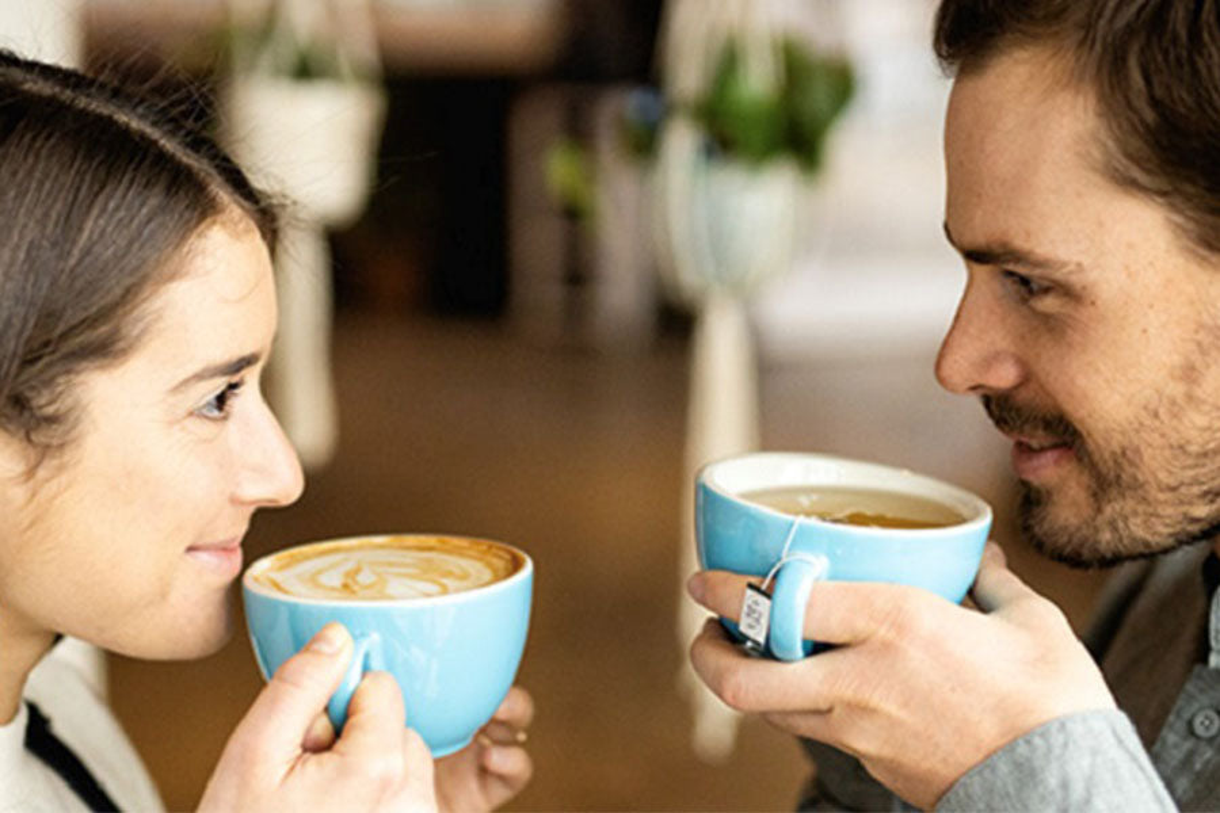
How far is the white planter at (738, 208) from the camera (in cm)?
238.7
